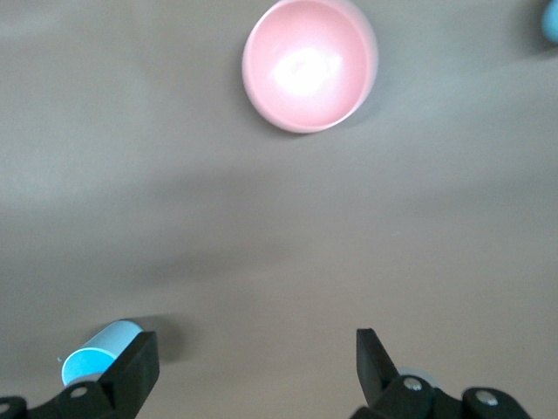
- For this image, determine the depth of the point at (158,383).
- about 0.490m
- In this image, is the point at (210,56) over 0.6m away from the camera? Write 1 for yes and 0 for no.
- 0
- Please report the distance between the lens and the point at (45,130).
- about 0.417m
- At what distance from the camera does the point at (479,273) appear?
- about 0.452m
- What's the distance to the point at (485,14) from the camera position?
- about 0.387m
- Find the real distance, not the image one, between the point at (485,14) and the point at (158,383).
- about 0.643m
